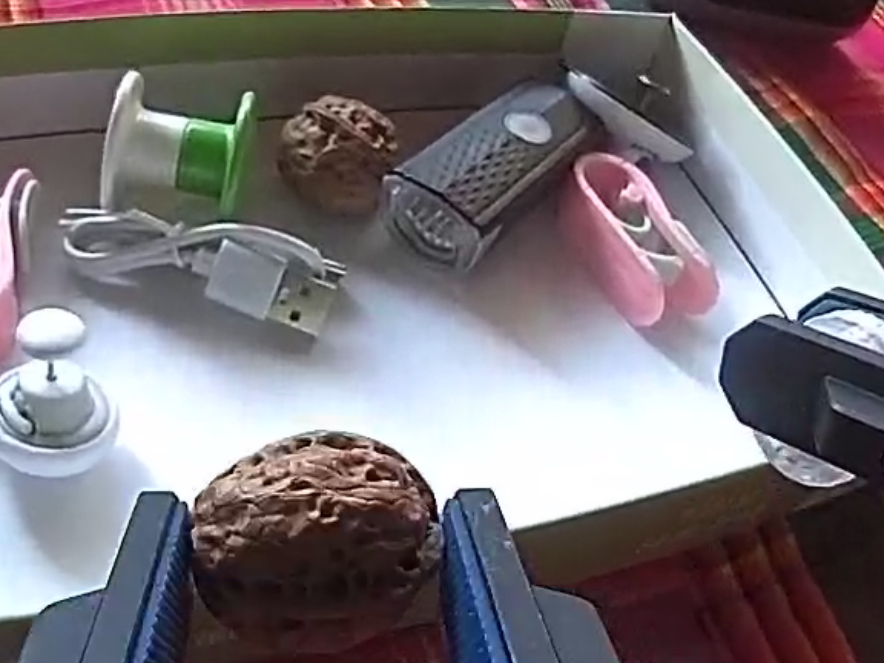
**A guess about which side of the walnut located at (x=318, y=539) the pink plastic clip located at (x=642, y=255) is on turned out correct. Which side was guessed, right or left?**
right

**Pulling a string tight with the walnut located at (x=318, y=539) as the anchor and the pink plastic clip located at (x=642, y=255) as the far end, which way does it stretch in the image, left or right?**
right

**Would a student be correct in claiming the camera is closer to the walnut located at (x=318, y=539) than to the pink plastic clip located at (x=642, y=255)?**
yes

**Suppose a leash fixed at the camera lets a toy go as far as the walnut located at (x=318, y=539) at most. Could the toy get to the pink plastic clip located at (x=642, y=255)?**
no

